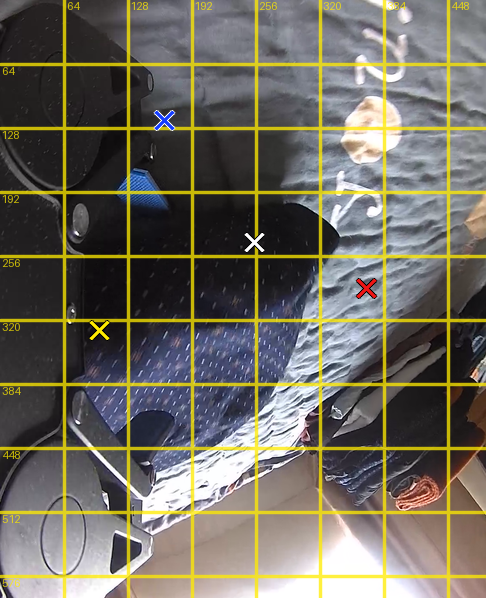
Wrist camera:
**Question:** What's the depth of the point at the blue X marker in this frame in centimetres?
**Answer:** The point at the blue X marker sits about 12.6 centimeters away.

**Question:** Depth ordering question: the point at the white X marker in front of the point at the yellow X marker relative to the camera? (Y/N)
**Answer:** N

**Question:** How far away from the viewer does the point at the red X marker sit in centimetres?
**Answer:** 32.5 centimeters or so.

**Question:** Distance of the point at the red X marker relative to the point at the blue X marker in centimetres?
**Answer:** I'd say 26.9 centimeters.

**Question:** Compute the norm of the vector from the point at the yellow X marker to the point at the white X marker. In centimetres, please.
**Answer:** Estimated: 8.5 centimeters.

